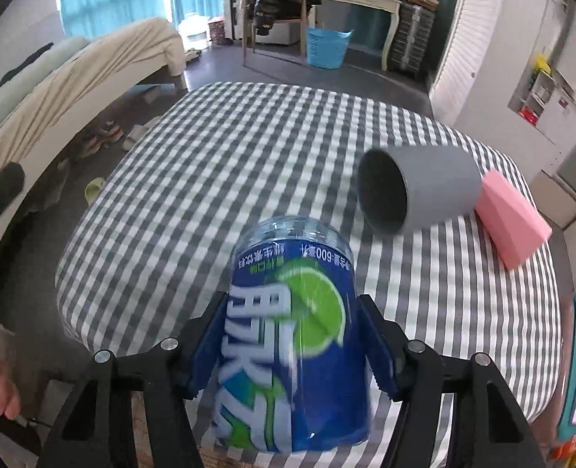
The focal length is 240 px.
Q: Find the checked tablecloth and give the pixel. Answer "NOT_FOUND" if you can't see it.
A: x=222, y=174
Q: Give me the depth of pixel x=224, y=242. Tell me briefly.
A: Approximately 19.0 cm.
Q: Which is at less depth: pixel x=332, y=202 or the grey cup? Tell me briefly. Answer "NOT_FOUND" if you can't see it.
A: That's the grey cup.
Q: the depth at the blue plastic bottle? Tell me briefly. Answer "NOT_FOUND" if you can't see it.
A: That's 7.8 cm.
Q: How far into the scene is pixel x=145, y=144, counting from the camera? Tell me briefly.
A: 25.5 cm or so.
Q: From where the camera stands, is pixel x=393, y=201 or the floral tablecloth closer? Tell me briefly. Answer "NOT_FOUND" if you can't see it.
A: NOT_FOUND
